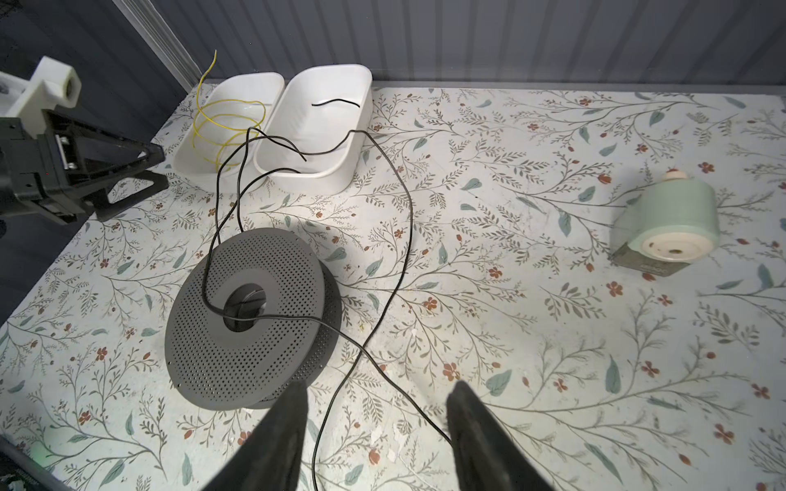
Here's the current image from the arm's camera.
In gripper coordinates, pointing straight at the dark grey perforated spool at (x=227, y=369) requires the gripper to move down.
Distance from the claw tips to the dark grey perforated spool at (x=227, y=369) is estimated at 10.5 inches.
